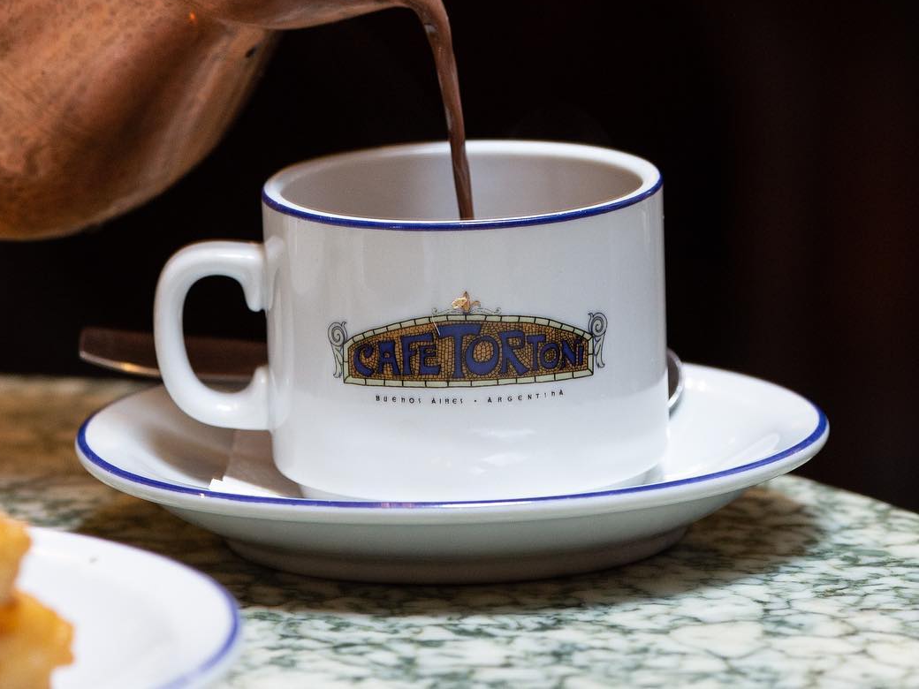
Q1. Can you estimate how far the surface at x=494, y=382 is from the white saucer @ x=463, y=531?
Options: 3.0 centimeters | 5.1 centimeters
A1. 3.0 centimeters

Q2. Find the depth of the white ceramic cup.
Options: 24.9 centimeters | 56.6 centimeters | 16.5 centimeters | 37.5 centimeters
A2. 56.6 centimeters

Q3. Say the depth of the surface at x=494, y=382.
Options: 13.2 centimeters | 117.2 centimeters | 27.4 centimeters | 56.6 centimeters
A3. 56.6 centimeters

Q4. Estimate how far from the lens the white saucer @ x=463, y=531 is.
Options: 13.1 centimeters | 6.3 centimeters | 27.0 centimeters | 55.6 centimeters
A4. 55.6 centimeters

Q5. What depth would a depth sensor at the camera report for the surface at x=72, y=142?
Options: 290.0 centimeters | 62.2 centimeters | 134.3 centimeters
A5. 62.2 centimeters

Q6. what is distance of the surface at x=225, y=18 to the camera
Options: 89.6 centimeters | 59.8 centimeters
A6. 59.8 centimeters

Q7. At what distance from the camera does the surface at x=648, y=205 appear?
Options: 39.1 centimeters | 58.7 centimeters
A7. 58.7 centimeters

